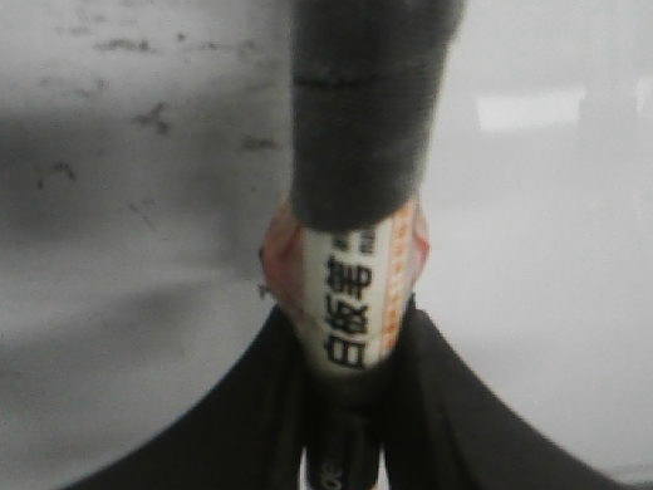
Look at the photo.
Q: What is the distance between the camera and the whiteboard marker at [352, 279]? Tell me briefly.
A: Approximately 0.085 m.
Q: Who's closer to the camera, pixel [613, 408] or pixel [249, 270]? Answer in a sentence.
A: Pretty sure it's pixel [249, 270].
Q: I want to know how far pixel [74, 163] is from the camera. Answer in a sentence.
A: Its depth is about 0.126 m.
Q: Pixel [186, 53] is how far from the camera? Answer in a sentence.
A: It's about 0.109 m away.
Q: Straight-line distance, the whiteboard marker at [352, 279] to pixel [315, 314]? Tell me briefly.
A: About 0.011 m, straight-line.
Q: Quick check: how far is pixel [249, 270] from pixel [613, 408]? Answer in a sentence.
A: It comes to 0.170 m.
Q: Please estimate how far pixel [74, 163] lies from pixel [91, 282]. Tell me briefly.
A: Looks like 0.039 m.
